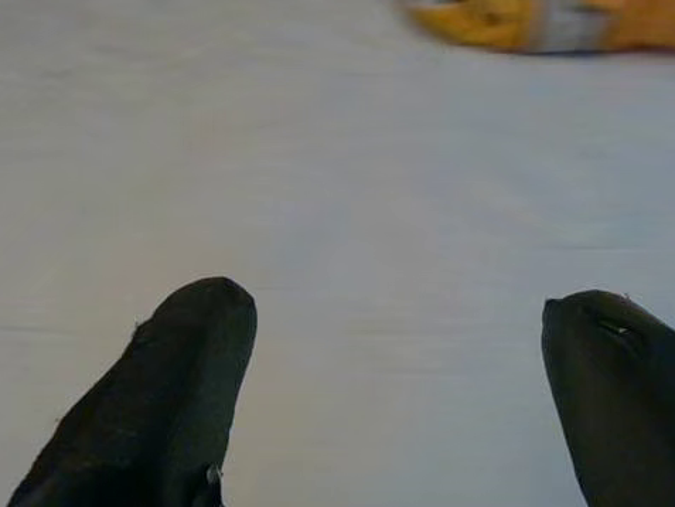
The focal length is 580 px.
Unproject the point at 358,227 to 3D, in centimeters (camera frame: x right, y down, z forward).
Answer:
(1.3, -1.5, 34.3)

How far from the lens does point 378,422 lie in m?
0.257

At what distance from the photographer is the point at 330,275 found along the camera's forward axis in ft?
1.049

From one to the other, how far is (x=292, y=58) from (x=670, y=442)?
48.4 cm

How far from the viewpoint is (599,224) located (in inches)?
12.47

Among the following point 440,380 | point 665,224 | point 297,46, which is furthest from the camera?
point 297,46

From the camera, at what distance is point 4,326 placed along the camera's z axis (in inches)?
12.79

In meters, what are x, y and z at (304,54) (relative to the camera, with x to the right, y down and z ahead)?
(-0.028, -0.172, 0.505)

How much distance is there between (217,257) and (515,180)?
186 millimetres

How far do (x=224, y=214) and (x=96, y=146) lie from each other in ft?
0.486

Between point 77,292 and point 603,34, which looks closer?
point 77,292

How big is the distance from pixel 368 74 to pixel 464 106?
0.092m

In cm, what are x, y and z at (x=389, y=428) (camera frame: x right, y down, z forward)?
(2.3, 7.8, 25.5)

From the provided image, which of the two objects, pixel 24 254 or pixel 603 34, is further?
pixel 603 34

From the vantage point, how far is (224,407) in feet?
0.274

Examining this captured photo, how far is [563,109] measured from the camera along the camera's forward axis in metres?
0.395

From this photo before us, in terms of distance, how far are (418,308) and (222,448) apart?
0.221 metres

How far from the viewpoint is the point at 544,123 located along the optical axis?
15.28 inches

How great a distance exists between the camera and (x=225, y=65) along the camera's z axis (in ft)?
1.675

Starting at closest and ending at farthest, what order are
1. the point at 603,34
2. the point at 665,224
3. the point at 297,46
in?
the point at 665,224 < the point at 603,34 < the point at 297,46

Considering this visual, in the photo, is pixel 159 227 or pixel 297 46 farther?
pixel 297 46

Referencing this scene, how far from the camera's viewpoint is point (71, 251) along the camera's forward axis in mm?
362

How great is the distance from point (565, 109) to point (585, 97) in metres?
0.021
